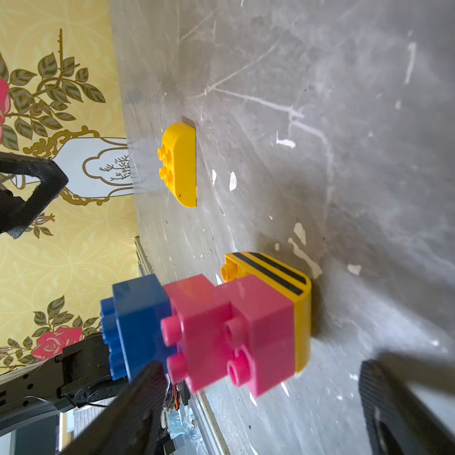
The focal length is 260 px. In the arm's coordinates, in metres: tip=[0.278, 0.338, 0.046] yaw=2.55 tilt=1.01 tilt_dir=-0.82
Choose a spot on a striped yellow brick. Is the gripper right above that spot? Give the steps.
Striped yellow brick: pixel (282, 276)
Spot straight below the gripper: (259, 375)
Error right in the image ≈ -0.018 m (as if seen from straight overhead; perspective puts the point's pixel right of the landing spot)
Error up in the image ≈ 0.024 m
Image right, in the arm's axes = (cos(yaw), sin(yaw)) = (cos(2.55), sin(2.55)) = (-0.830, 0.558)
Image up, in the arm's axes = (-sin(yaw), cos(yaw)) = (-0.558, -0.830)
Move = error right · image right + error up · image up = -0.018 · (-0.830, 0.558) + 0.024 · (-0.558, -0.830) = (0.002, -0.030) m
Goal = tip + move = (0.278, 0.338) + (0.002, -0.030) = (0.280, 0.308) m
Length of the move = √(0.002² + (-0.030)²) = 0.030 m
Lined up (within 0.02 m)? 0.030 ≥ 0.02, so no
